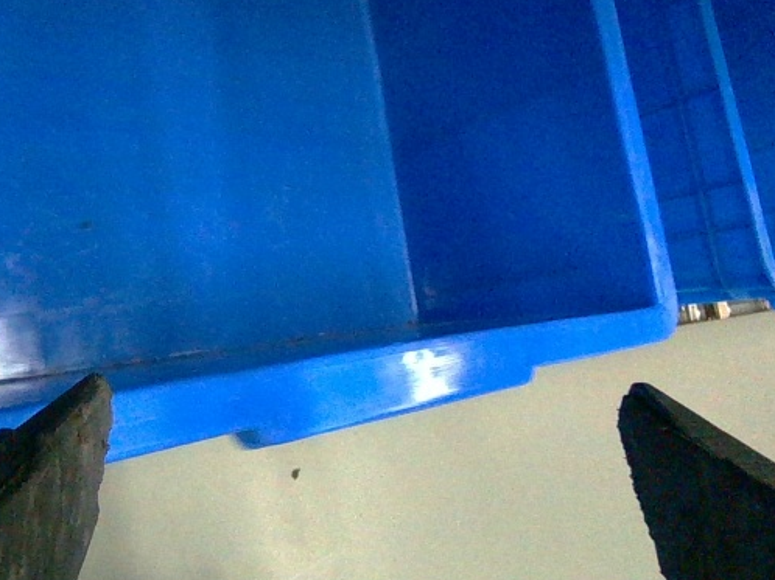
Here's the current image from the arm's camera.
Q1. By how much, and which way, is the blue crate located at [277, 151] off to the side of the gripper (cm)?
A1. 2.4 cm to the left or so.

Q2. Suppose you drive the end effector forward by 10 cm. Would you still come up short of the blue crate located at [277, 151]?
A2. Yes

